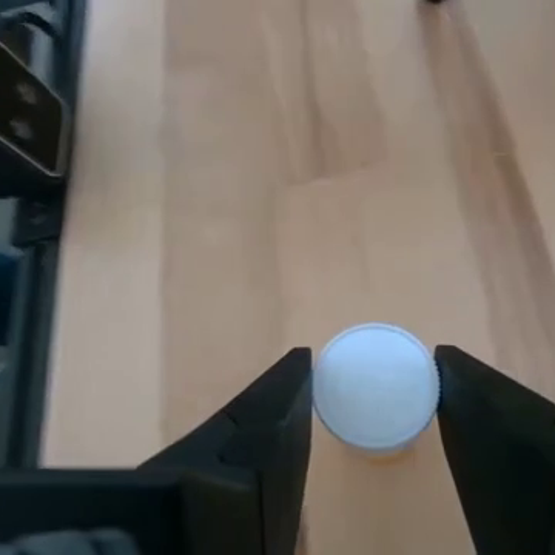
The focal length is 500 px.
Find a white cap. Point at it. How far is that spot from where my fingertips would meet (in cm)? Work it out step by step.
Where the fingertips would meet: at (371, 364), depth ≈ 10.9 cm
White cap: at (376, 380), depth ≈ 10.0 cm
Forward = object depth − fingertip depth = 10.0 − 10.9 = -0.9 cm
Right of the fingertips ≈ 0.0 cm
Down from the fingertips ≈ 0.2 cm
Distance = √(forward² + right² + down²) = √((-0.9)² + 0.0² + 0.2²) = 0.9 cm
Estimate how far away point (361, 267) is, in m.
0.177
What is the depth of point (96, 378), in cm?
18.0
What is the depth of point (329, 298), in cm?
17.5
